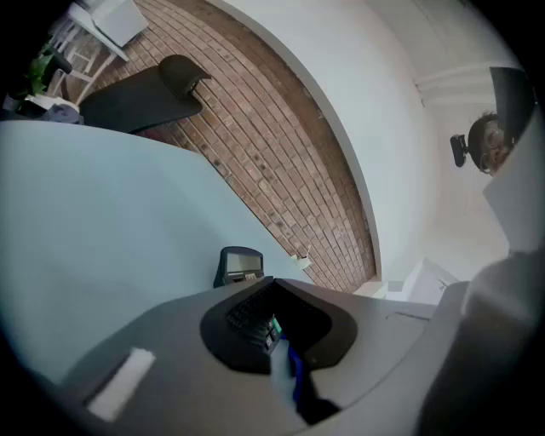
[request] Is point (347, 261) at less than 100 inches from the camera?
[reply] Yes
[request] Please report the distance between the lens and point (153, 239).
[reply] Maybe 123 millimetres.
